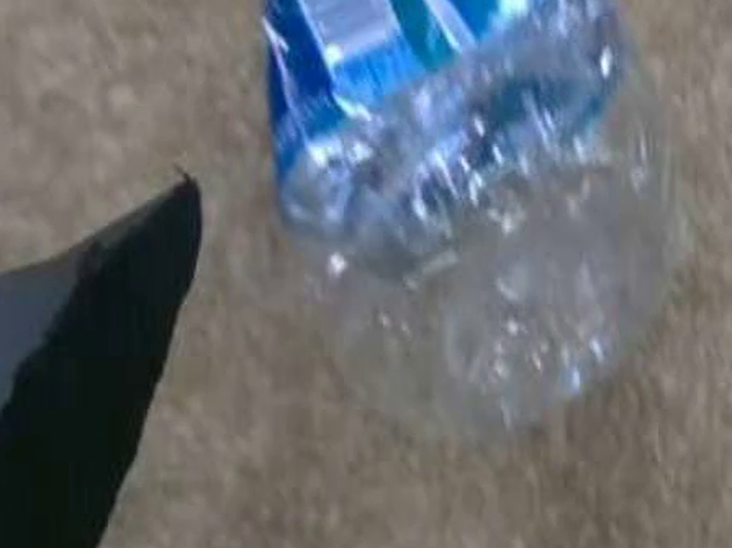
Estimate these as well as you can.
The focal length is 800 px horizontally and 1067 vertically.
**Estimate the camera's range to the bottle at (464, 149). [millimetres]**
Roughly 168 mm.

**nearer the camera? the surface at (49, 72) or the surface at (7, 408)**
The surface at (7, 408) is closer.

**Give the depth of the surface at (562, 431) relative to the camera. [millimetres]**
Roughly 161 mm from the viewpoint.

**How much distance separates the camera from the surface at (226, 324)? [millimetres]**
Maybe 168 mm.

